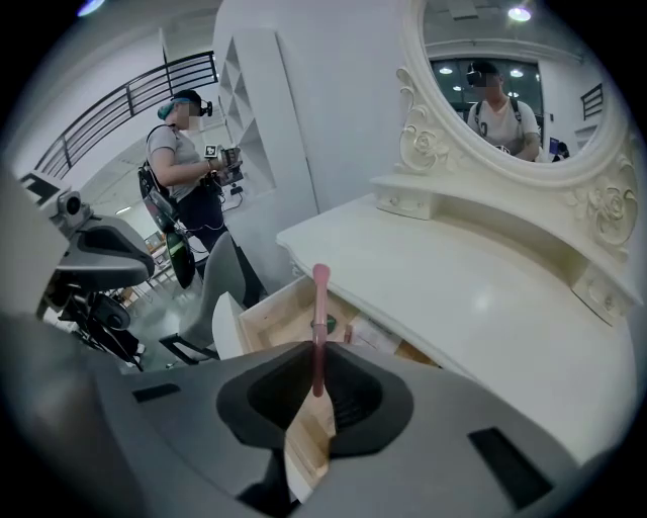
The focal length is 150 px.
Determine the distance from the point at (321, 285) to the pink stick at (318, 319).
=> 3.2 cm
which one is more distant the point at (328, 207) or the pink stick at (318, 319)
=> The point at (328, 207)
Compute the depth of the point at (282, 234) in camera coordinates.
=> 44.5 cm
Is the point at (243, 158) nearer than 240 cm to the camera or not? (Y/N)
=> Y
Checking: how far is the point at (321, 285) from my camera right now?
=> 14.4 cm
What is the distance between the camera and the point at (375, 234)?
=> 33.8 cm
